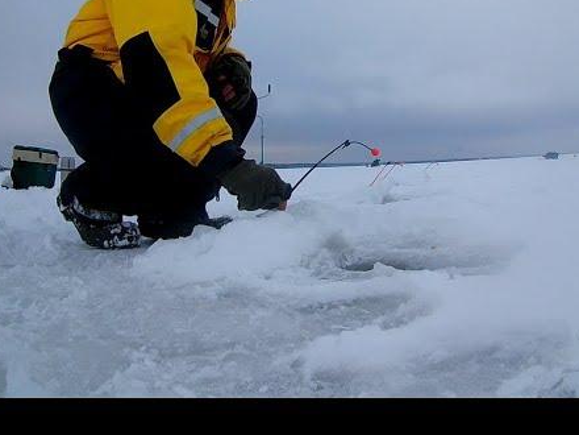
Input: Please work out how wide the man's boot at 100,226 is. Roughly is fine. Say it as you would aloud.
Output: Thirteen centimetres
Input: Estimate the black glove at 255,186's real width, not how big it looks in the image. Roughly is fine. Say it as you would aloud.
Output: Fourteen centimetres
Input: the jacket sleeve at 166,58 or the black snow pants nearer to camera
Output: The jacket sleeve
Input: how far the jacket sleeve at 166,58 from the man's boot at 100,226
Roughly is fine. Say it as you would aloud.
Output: Seventy centimetres
